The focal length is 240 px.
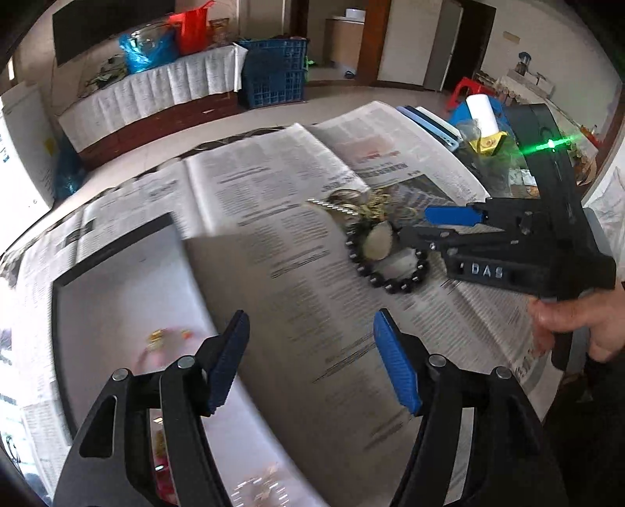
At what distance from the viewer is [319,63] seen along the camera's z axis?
8.008ft

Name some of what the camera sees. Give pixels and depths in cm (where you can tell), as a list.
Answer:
- blurred pink bracelet [156, 347]
- grey tray [116, 281]: 18.7 cm

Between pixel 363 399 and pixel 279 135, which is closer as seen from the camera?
pixel 363 399

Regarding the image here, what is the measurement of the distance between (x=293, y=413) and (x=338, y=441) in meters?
0.040

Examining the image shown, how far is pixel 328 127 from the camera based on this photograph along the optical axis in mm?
374

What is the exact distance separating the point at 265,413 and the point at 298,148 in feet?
1.075

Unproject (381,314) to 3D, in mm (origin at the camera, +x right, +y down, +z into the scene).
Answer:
(33, 27, 105)

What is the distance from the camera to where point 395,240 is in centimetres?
23.9

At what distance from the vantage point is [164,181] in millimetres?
277

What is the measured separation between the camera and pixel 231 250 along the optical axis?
22.0cm

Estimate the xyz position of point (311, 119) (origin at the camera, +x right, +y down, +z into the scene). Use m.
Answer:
(0.016, -0.864, 1.340)

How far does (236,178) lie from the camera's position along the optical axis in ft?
0.915

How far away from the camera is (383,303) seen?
0.652 ft

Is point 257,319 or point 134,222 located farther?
point 134,222

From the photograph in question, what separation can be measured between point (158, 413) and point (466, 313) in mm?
286

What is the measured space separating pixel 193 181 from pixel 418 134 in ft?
1.186

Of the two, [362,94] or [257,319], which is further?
[362,94]

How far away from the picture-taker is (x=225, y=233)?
23.0cm
